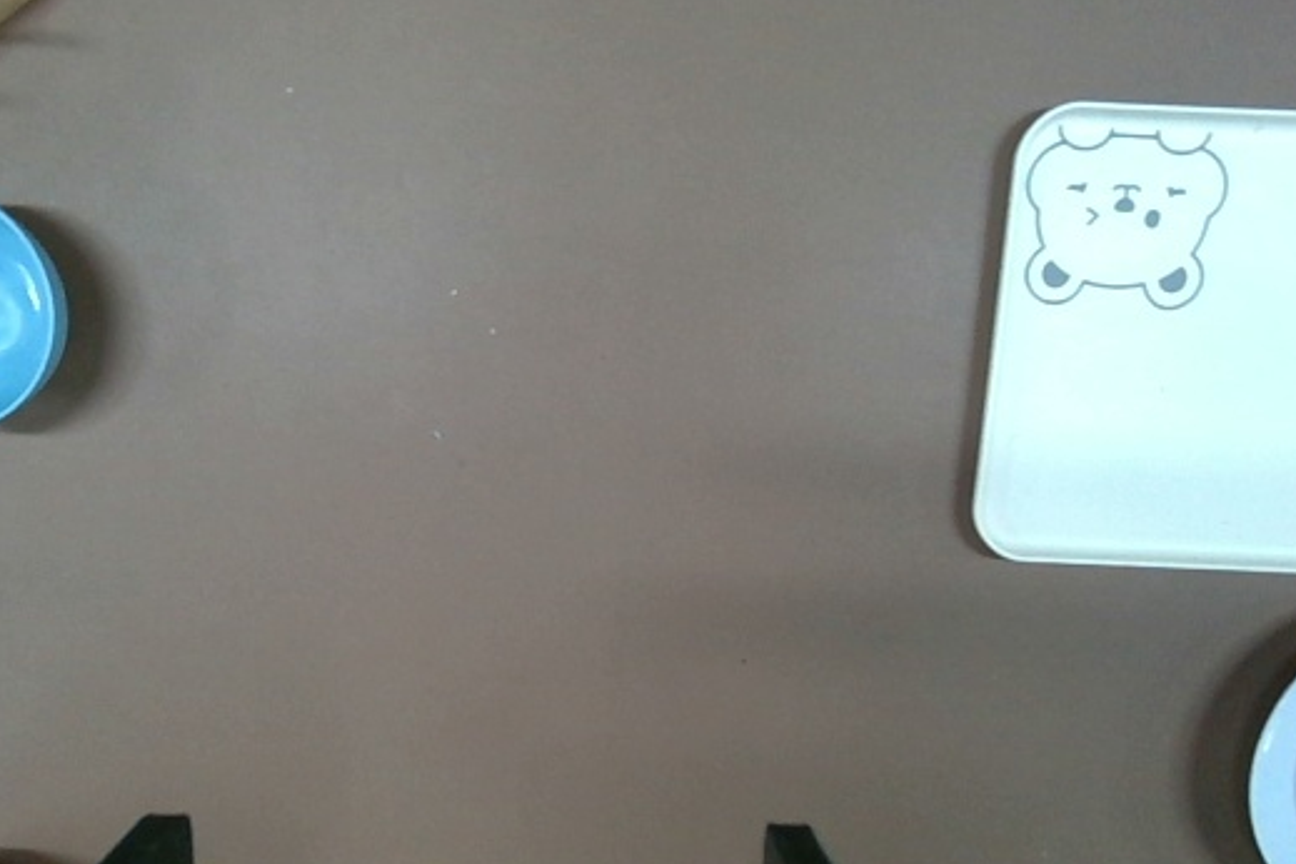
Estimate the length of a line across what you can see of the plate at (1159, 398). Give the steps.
Actual size ≈ 26.9 cm
Opposite edges: (1152, 566), (1170, 109)
Size in pixels = sqrt((1170 - 1152)^2 + (566 - 109)^2) = 457 px
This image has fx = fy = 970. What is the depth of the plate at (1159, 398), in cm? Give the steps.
Depth = focal length * actual size / size in pixels = 970 * 26.9 / 457 = 57.1 cm
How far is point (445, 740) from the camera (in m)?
0.623
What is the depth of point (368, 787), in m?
0.629
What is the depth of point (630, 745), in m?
0.622
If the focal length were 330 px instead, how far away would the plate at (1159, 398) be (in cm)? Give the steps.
Depth = focal length * actual size / size in pixels = 330 * 26.9 / 457 = 19.4 cm
